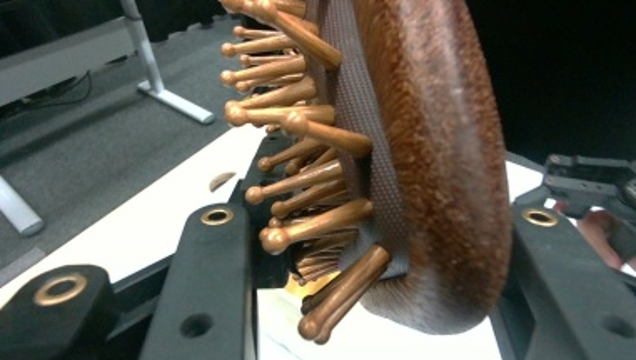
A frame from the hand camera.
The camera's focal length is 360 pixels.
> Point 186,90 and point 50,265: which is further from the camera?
Point 186,90
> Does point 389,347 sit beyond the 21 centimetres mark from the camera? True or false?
True
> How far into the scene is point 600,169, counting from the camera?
About 27.2 centimetres
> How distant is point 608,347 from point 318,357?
About 31.7 centimetres
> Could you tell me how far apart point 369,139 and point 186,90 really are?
About 191.7 centimetres
